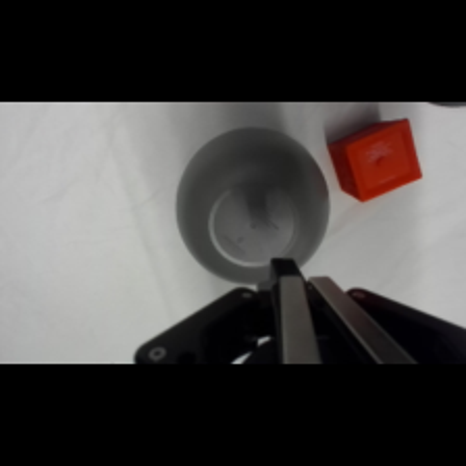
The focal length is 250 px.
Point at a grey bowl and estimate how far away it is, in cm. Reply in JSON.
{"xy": [250, 198], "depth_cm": 21.8}
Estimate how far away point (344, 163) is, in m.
0.235
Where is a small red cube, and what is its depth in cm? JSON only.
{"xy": [375, 161], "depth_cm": 22.1}
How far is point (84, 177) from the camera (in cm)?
28.1
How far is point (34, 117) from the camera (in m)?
0.263
